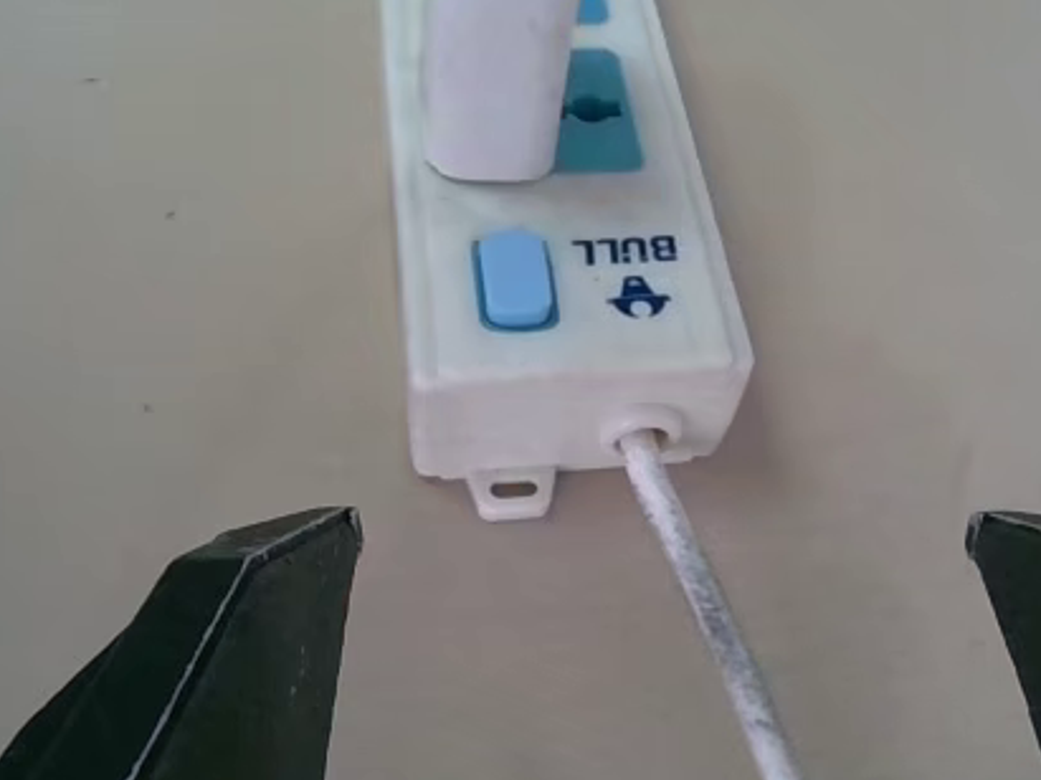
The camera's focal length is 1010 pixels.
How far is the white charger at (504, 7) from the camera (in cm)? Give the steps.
Physical size ≈ 2.2 cm
Edges: (426, 5), (578, 10)
Size in pixels = sqrt((578 - 426)^2 + (10 - 5)^2) = 152 px
Distance from the camera = focal length * physical size / size in pixels = 1010 * 2.2 / 152 = 14.6 cm
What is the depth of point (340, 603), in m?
0.10
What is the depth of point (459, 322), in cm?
15.9
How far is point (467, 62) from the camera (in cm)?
15.2
